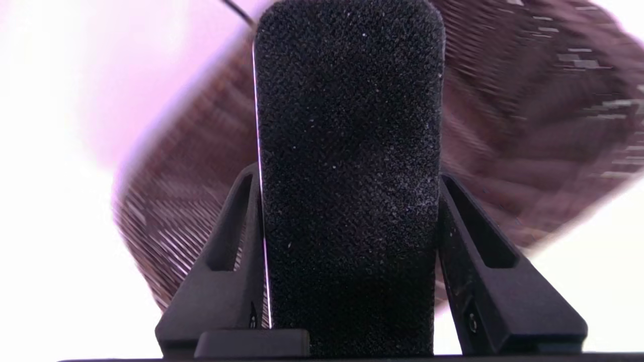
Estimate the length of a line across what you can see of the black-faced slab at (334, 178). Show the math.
Real size ≈ 5.5 cm
Edge pixels: (260, 178), (439, 178)
Size in the image = 439 − 260 = 179 px
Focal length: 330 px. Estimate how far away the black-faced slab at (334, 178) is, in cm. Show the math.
Depth = focal length × real size ÷ size in the image = 330 × 5.5 ÷ 179 = 10.1 cm
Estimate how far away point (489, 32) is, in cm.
19.6
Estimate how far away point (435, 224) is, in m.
0.101
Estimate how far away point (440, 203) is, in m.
0.107
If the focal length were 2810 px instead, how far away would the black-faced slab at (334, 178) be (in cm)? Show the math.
Depth = focal length × real size ÷ size in the image = 2810 × 5.5 ÷ 179 = 86.3 cm
